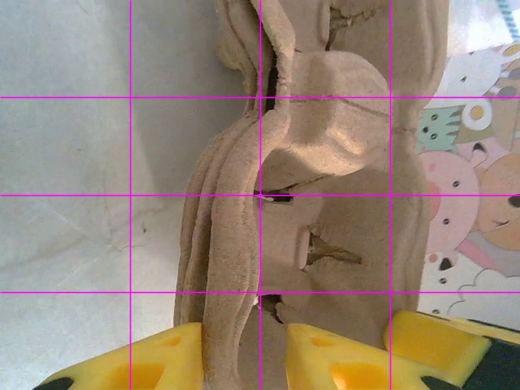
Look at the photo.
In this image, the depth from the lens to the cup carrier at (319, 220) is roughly 15.8 centimetres.
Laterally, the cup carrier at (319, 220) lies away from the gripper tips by 3.4 centimetres right.
